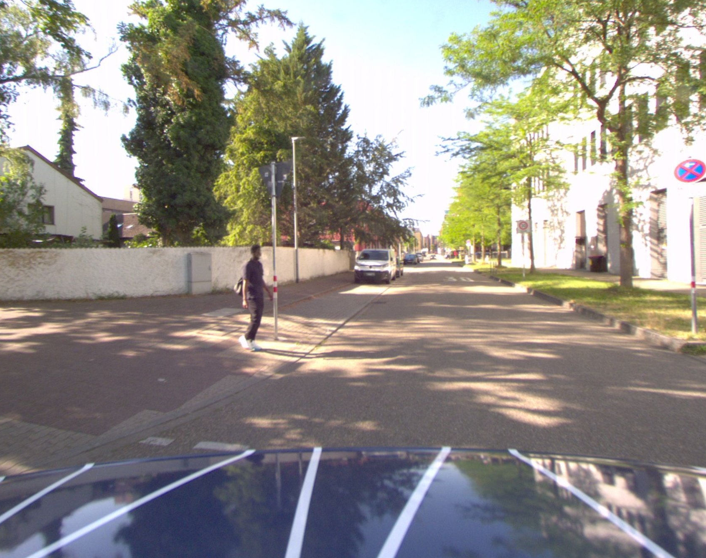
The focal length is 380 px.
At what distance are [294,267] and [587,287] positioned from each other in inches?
497

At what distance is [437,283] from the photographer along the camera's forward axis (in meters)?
21.3

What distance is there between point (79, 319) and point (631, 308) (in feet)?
45.1

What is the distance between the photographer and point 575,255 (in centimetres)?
2995

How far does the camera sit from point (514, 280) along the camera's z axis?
810 inches

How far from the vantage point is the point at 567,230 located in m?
31.4

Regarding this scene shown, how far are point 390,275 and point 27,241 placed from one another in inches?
607

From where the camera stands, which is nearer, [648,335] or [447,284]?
[648,335]

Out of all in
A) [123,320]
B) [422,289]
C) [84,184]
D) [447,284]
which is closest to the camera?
[123,320]

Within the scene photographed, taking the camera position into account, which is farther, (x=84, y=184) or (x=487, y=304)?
(x=84, y=184)

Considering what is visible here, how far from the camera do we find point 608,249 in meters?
25.2

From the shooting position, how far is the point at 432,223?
3084 centimetres

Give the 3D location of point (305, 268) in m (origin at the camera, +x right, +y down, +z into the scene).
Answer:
(-2.60, -0.59, 20.10)

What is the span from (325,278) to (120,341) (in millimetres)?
16932

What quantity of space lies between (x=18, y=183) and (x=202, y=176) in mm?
16705

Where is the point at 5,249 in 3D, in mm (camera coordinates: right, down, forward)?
(-10203, -871, 10218)

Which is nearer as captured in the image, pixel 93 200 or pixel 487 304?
pixel 487 304

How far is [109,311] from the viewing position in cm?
975

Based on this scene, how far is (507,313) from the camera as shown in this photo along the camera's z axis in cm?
1116

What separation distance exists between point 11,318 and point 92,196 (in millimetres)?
22014

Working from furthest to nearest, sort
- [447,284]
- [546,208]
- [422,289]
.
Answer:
[546,208], [447,284], [422,289]

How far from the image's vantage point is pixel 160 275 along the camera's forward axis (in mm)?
11959

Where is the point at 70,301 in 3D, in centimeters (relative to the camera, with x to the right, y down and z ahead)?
(-836, 66, 1058)
